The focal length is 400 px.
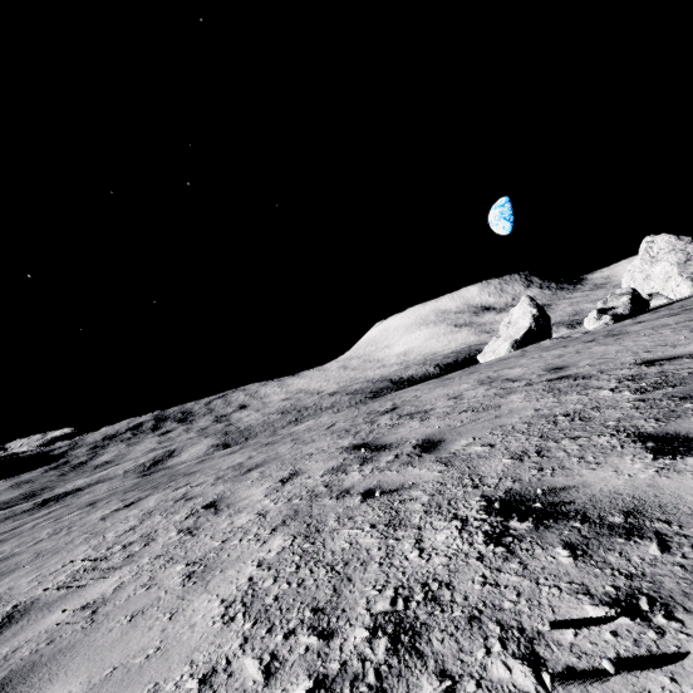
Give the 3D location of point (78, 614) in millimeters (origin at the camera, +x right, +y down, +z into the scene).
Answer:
(-1903, 1897, 2893)

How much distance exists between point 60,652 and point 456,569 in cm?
234

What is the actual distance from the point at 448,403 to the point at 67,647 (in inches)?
248

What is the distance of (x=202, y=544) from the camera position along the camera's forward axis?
3554mm

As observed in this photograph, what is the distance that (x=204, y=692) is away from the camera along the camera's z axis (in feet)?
5.30

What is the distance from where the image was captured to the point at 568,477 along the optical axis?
243 centimetres

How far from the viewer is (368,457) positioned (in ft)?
16.2

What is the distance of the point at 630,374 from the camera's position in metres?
4.75

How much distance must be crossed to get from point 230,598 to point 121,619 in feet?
2.73

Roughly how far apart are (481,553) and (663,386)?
3.01 meters

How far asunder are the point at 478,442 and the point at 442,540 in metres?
1.84

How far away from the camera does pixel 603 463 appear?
2.48m

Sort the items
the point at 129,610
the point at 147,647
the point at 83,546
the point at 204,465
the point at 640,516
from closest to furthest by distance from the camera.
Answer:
the point at 640,516
the point at 147,647
the point at 129,610
the point at 83,546
the point at 204,465

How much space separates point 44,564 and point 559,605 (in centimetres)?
600

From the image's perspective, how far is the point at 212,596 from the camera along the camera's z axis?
241 centimetres

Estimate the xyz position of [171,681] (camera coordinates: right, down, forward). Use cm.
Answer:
(-74, 141, 175)

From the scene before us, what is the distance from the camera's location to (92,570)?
13.0 ft

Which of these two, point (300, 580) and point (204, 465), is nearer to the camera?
point (300, 580)

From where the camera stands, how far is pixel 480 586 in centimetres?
171

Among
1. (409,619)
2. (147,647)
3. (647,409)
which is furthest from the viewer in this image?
(647,409)

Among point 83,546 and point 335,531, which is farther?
point 83,546

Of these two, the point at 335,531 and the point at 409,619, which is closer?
the point at 409,619

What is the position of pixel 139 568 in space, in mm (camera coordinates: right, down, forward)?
(-1776, 1899, 3497)
